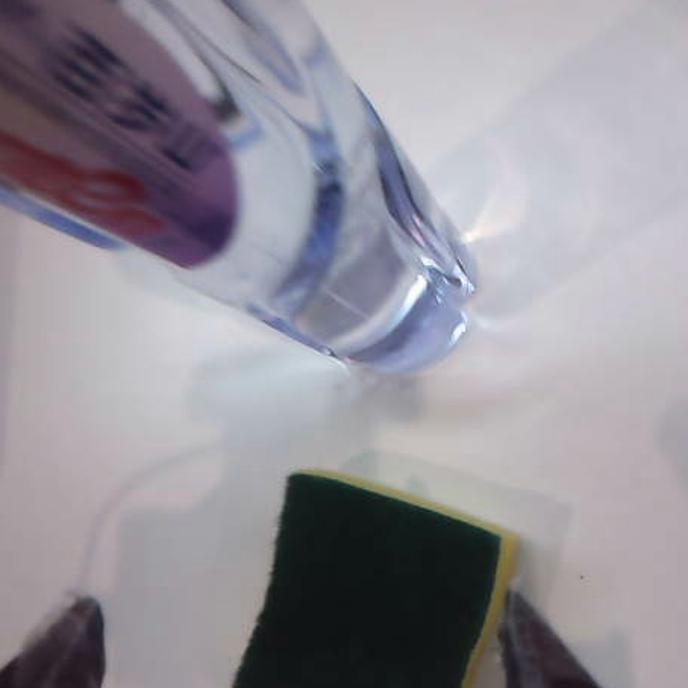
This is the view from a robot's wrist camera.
**Question:** As the camera sees it, on which side, right or left, is the sponge free to be touched without a sideways swipe also catching the bottle near x=172, y=112?
[1] left [2] right
**Answer:** 2

**Question:** Working right-to-left across the frame, which of the bottle near x=172, y=112 and the sponge gets handled last, the bottle near x=172, y=112 or the sponge?
[1] the sponge [2] the bottle
**Answer:** 2

**Question:** Would it be a mistake to say the bottle near x=172, y=112 is farther from the camera than the sponge?
[1] yes [2] no
**Answer:** 1

**Question:** If fog creeps into the image from the top edge, which of the bottle near x=172, y=112 or the sponge is swallowed first?
[1] the sponge [2] the bottle
**Answer:** 2

